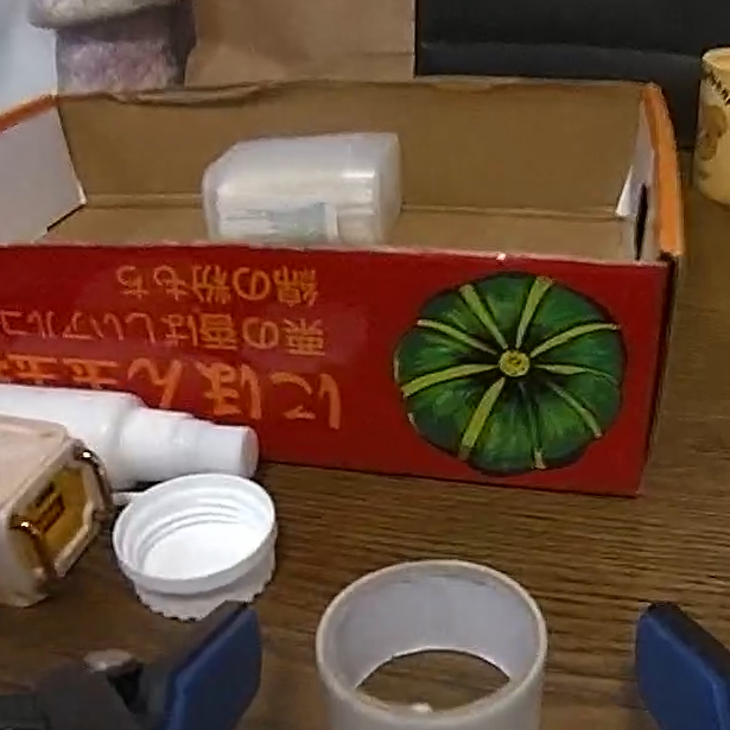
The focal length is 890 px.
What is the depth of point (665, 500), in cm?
24.1
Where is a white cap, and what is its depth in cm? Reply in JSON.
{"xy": [195, 546], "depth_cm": 20.4}
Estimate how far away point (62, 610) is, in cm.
20.5
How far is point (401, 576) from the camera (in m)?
0.17
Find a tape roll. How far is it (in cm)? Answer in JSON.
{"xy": [432, 677], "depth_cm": 18.8}
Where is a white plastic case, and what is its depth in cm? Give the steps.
Location: (302, 202)
Edge pixels: (202, 192), (400, 187)
Span in pixels = √((400 - 202)² + (192 - 187)²) = 198 px
True span ≈ 9.1 cm
Distance = focal length · true span / span in pixels = 890 · 9.1 / 198 = 40.9 cm
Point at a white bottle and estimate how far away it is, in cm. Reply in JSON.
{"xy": [106, 433], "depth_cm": 23.0}
